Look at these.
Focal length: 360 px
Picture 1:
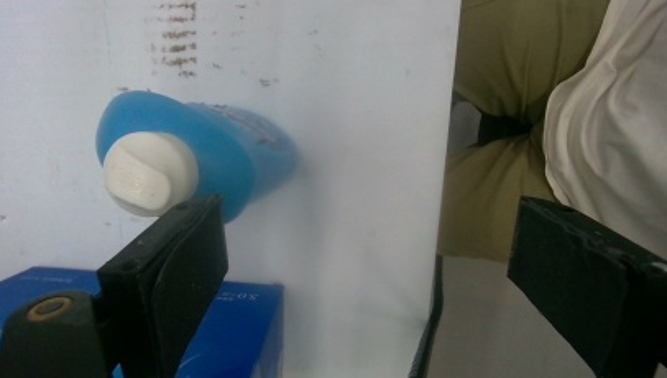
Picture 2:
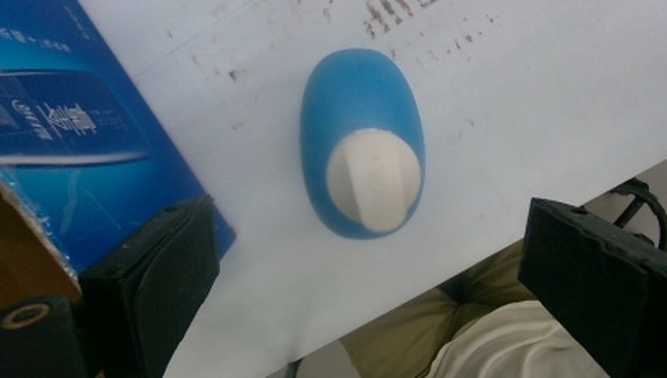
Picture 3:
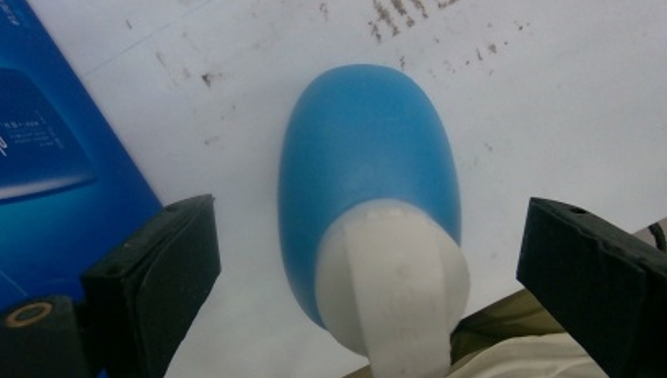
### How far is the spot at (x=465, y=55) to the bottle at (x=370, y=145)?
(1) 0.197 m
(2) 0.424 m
(1)

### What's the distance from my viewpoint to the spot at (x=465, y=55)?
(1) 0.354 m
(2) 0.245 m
(2)

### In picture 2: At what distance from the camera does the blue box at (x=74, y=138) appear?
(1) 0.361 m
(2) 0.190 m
(2)

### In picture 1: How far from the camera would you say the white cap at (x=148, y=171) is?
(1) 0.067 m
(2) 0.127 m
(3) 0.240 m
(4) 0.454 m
(2)

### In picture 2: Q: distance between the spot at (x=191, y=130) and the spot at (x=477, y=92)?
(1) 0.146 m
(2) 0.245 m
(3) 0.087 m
(2)

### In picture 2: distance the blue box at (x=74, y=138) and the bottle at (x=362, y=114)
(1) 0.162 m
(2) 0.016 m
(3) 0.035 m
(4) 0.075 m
(1)

